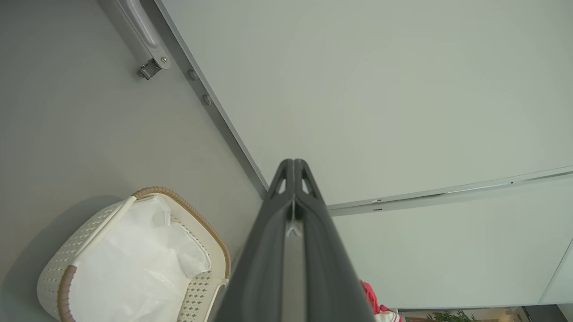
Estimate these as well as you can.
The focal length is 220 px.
| point-to-point distance the basket at (196,286)–the point at (208,81) | 617 millimetres. |
| point-to-point distance the point at (453,148)–the point at (228,242) | 838 millimetres. |
| point-to-point distance the point at (301,83)–the point at (495,105) | 569 millimetres. |
| point-to-point distance the point at (521,82)–the point at (376,262) | 959 millimetres. |
| distance from camera to the point at (495,105) | 607 millimetres. |
